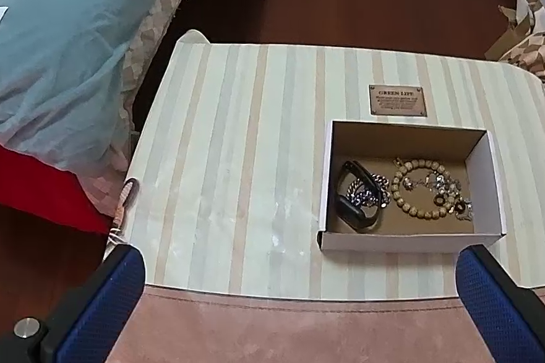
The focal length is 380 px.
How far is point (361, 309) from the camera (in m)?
0.356
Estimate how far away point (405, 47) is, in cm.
115.6
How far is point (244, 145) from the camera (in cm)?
46.3
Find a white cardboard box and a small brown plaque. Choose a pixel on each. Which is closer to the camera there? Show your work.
White cardboard box: pixel (465, 150), depth ≈ 41.5 cm
Small brown plaque: pixel (389, 100), depth ≈ 49.0 cm
Depths: 41.5 < 49.0
Closer: white cardboard box
